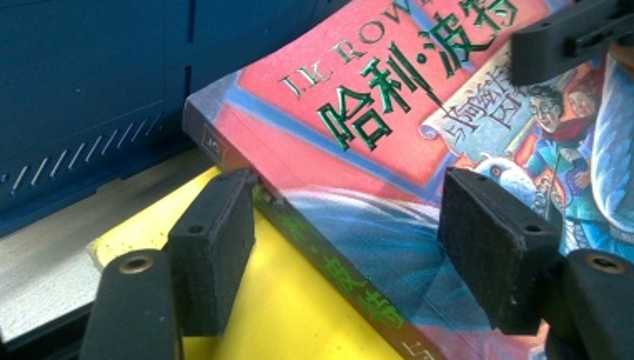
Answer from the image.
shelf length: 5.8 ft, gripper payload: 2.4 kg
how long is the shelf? the shelf is 5.8 ft long.
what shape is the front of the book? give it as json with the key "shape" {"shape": "rectangle"}
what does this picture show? black gripper fingers are over a colorful paperback with chinese writing on it, which sits on something yellow next to a dark blue plastic surface.
Is the point at (67, 170) nearer the camera than the point at (613, 124), or is it the reverse? Reply in plain English. Of the point at (67, 170) and the point at (613, 124), the one in front from the camera's view is the point at (67, 170).
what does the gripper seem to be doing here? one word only grasping
